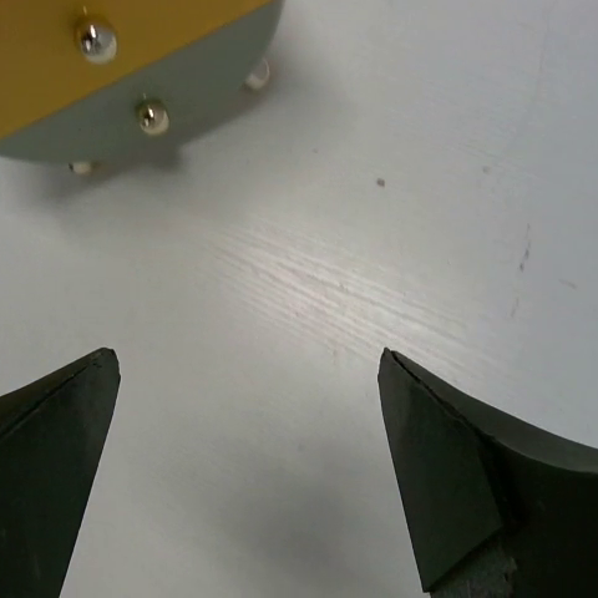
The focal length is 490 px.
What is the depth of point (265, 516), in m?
0.33
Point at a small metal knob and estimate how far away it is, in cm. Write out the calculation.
Pixel: (97, 42)
Opposite edges: (76, 41), (116, 41)
Size in pixels = 116 - 76 = 40 px
True size ≈ 2.0 cm
Distance from the camera = focal length × true size / size in pixels = 490 × 2.0 / 40 = 24.5 cm
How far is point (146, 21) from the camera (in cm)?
26.1
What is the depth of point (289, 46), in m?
0.39
